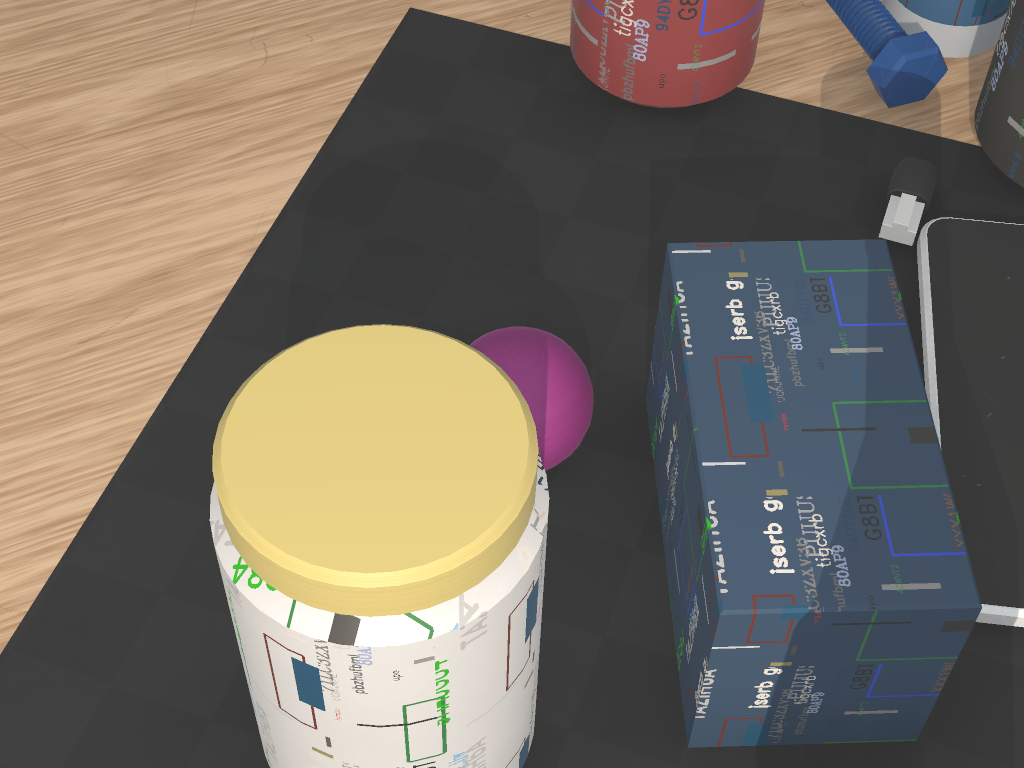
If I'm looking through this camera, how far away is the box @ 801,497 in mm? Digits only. 380
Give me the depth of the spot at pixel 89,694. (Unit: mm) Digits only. 422
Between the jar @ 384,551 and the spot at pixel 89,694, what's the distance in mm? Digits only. 157
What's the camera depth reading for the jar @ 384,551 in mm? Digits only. 303
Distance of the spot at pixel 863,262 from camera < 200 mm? no
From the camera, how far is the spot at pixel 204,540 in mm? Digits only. 453
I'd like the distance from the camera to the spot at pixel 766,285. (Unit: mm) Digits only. 423
